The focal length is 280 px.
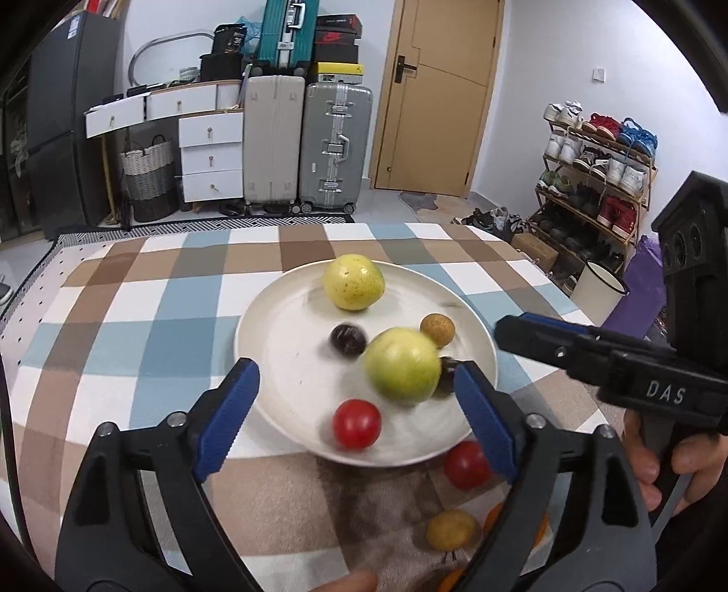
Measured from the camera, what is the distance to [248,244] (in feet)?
1.072

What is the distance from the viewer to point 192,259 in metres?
0.287

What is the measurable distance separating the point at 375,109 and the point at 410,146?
15.60 inches

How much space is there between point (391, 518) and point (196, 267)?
0.979ft

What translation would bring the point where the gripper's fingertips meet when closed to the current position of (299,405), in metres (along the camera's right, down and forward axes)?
(-0.037, 0.045, 0.040)

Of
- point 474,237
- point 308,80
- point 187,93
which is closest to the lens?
point 474,237

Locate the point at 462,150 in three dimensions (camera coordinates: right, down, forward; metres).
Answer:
(0.870, -1.103, 1.979)

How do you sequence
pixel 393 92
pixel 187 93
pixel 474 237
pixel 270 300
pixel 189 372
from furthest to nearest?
pixel 393 92, pixel 187 93, pixel 474 237, pixel 270 300, pixel 189 372

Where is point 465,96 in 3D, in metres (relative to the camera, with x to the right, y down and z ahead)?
(0.839, -1.453, 1.682)

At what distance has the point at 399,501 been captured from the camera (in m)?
0.126

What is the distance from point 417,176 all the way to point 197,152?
158.9 cm

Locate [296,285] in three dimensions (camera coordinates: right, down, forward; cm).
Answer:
(-5.4, 0.0, 24.9)

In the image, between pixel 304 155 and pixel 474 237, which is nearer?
pixel 474 237

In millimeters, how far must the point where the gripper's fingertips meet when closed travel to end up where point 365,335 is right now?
72

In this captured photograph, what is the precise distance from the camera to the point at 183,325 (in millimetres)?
210

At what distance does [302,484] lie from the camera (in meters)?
0.130

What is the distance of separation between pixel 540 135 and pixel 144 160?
2421mm

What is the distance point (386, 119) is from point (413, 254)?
1772mm

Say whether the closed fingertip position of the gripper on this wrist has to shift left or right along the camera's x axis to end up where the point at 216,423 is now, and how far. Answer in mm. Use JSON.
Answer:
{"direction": "left", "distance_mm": 42}

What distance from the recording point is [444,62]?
1480 millimetres

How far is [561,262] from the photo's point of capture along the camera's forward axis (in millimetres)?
1222

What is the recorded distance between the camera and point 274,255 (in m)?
0.316

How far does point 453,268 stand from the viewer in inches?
13.57

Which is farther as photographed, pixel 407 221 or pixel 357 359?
pixel 407 221

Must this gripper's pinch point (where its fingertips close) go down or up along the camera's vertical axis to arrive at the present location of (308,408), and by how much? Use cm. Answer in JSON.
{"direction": "down", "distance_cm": 4.6}

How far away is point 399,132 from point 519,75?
3.671ft

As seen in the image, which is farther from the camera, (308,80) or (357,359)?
(308,80)
